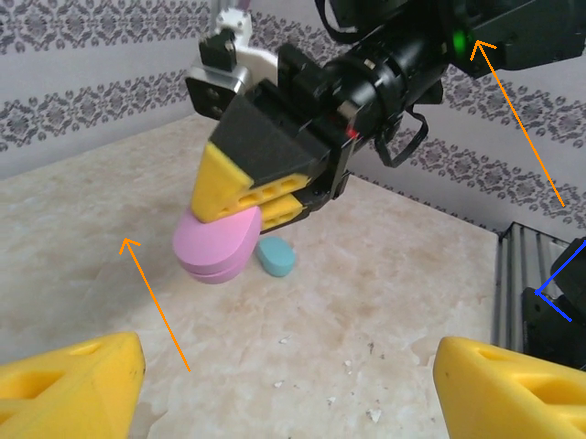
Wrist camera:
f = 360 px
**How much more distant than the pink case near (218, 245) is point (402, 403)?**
Around 17.3 centimeters

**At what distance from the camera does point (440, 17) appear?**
Around 22.8 centimeters

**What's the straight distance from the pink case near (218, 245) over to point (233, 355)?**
Around 22.4 centimeters

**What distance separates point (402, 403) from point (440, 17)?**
Around 34.2 centimeters

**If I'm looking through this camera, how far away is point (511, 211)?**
Around 70.2 centimeters

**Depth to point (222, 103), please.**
Around 25.3 centimeters

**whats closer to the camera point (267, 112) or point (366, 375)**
Point (267, 112)

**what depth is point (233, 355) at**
Around 37.2 centimeters

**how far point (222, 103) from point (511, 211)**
Around 66.5 centimeters

